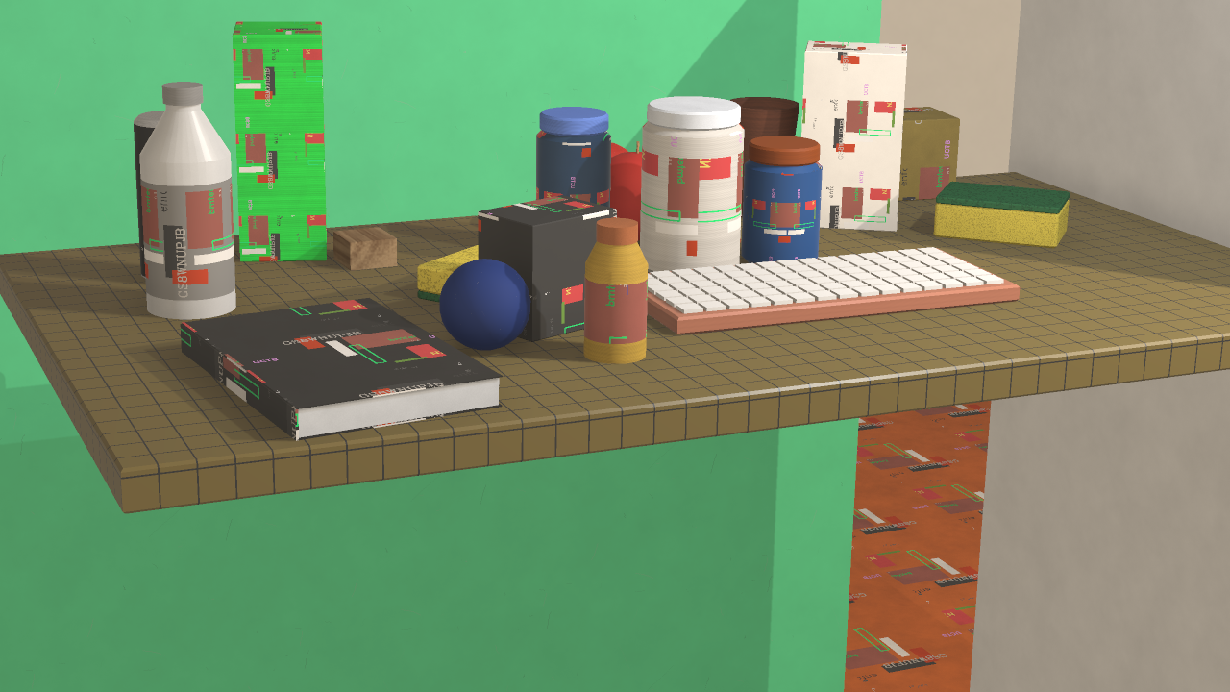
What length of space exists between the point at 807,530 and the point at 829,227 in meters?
0.75

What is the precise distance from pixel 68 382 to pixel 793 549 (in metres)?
1.30

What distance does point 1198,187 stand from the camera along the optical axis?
6.220 feet

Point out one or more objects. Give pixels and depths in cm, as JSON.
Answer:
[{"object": "keyboard", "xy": [819, 289], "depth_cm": 164.0}]

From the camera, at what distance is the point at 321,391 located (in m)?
1.36

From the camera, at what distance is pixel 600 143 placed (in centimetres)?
175.3

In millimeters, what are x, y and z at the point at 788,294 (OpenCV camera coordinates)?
(135, -40, 1625)

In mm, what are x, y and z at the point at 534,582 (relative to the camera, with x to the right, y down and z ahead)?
(-94, 277, 2436)

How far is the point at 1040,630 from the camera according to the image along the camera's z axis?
86.77 inches

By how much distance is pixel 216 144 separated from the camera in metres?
1.57

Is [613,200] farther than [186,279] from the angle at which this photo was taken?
Yes

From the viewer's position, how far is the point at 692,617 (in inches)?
99.95

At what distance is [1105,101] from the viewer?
200.9 cm

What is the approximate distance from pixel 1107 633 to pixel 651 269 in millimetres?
687

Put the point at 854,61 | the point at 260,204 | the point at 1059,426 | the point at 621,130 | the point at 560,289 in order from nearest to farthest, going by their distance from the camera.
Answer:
the point at 560,289 → the point at 260,204 → the point at 854,61 → the point at 1059,426 → the point at 621,130

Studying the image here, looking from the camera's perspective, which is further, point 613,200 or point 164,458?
point 613,200

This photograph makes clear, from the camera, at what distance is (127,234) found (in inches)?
83.81

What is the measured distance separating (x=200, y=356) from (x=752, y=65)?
41.29 inches
